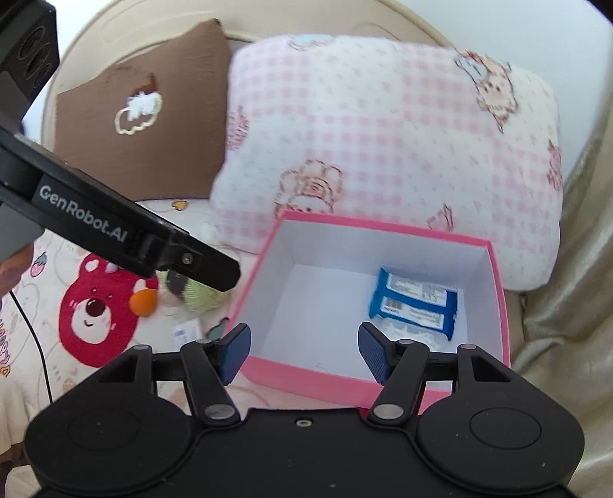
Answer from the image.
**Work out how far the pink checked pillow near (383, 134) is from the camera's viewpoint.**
It's roughly 37.0 cm from the lens.

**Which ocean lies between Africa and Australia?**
The Indian Ocean lies between Africa and Australia.

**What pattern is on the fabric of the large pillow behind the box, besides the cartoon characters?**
Checked

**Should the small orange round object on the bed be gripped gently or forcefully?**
Gently

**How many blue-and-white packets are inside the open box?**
There is one blue-and-white packet in the box.

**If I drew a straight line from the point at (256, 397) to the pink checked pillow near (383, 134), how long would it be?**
roughly 39.6 cm

